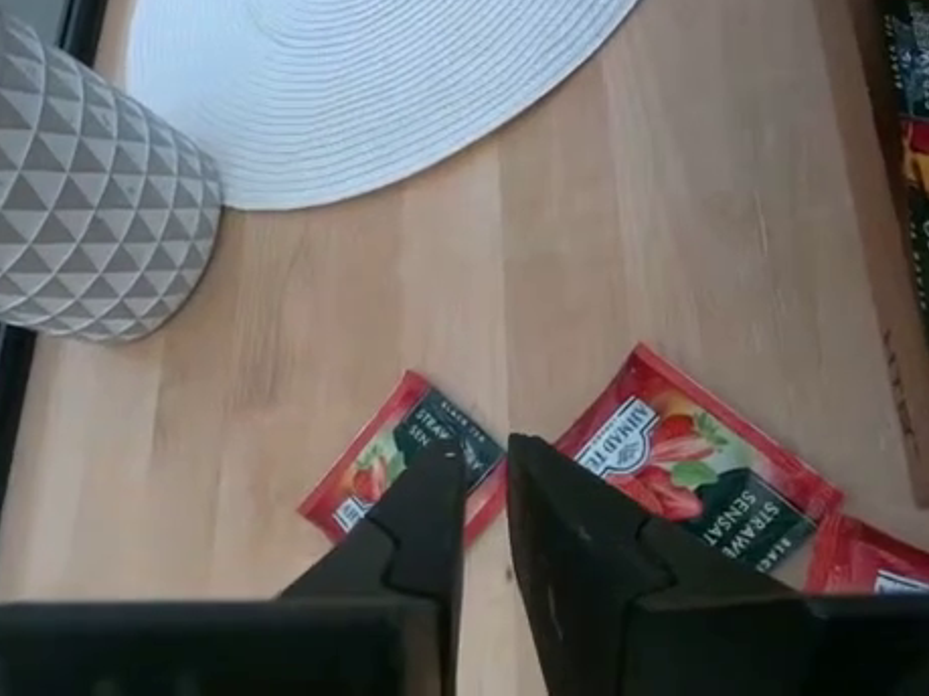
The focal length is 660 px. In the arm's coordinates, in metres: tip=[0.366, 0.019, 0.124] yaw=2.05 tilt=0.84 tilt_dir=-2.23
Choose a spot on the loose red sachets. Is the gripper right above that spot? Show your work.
Loose red sachets: at (683, 462)
Where the gripper would land: (615, 531)
Offset right in the image ≈ 0.025 m
Offset up in the image ≈ 0.021 m
Image right, in the arm's axes = (cos(yaw), sin(yaw)) = (cos(2.05), sin(2.05)) = (-0.461, 0.887)
Image up, in the arm's axes = (-sin(yaw), cos(yaw)) = (-0.887, -0.461)
Move = offset right × image right + offset up × image up = 0.025 × (-0.461, 0.887) + 0.021 × (-0.887, -0.461) = (-0.030, 0.012) m
Goal = tip + move = (0.366, 0.019) + (-0.030, 0.012) = (0.336, 0.031) m
Distance to move = √((-0.030)² + 0.012²) = 0.032 m
Lined up (within 0.02 m)? 0.032 ≥ 0.02, so no
